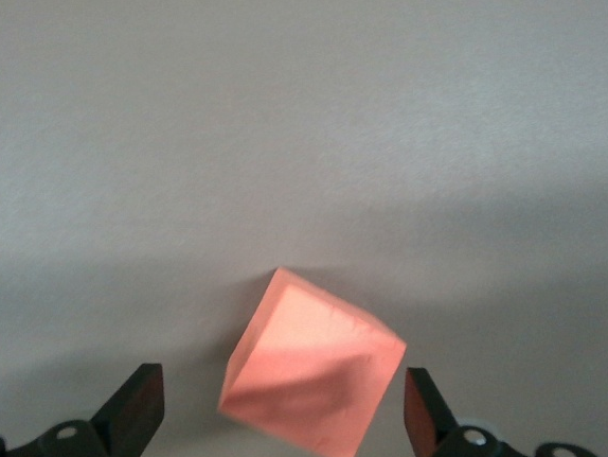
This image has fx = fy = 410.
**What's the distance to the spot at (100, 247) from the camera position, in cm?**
approximately 20.9 centimeters

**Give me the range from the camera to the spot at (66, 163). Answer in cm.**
approximately 20.5 centimeters

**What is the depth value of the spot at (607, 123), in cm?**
approximately 23.7 centimeters

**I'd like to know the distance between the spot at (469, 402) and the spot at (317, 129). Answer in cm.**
approximately 17.7 centimeters

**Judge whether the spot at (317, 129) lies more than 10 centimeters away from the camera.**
yes

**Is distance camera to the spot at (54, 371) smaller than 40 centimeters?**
yes

